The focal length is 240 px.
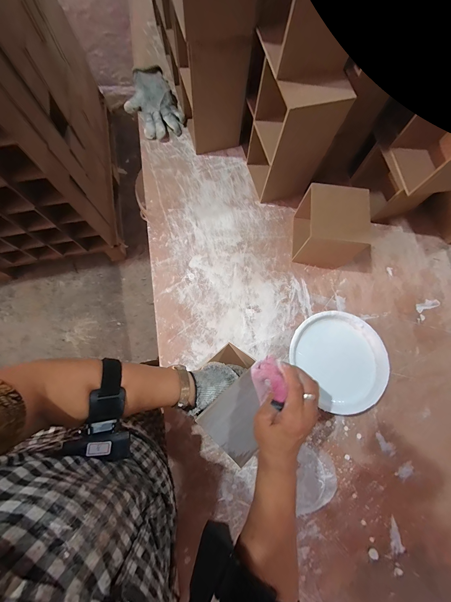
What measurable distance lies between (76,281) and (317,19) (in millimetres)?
1315

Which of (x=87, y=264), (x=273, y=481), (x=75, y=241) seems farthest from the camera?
(x=87, y=264)

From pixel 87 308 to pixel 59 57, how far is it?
979mm

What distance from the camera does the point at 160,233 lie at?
20.94 inches

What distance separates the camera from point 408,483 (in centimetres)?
43.0

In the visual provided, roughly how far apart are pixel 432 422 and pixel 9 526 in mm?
623

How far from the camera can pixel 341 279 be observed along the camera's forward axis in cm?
52.8

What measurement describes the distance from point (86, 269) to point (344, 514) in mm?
1346

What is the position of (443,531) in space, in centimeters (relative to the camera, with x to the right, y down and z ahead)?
(37.3, 39.2, 41.6)

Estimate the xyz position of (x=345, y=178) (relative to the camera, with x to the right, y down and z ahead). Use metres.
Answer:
(0.282, -0.287, 0.572)

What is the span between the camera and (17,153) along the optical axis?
0.635 m

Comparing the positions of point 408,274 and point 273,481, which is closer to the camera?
point 273,481

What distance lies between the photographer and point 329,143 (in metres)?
0.441

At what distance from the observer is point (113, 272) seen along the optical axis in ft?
4.017

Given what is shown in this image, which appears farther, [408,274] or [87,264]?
[87,264]

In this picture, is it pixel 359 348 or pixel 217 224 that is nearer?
pixel 359 348

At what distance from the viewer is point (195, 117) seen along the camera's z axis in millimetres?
495

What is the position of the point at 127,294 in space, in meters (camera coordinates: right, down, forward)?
(-0.499, -0.034, 1.240)

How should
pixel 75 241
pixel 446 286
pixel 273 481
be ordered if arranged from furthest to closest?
1. pixel 75 241
2. pixel 446 286
3. pixel 273 481

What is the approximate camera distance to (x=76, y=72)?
100.5 cm

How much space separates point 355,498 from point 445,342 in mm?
351

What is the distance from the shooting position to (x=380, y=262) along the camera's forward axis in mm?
543

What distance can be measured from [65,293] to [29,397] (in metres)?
1.155
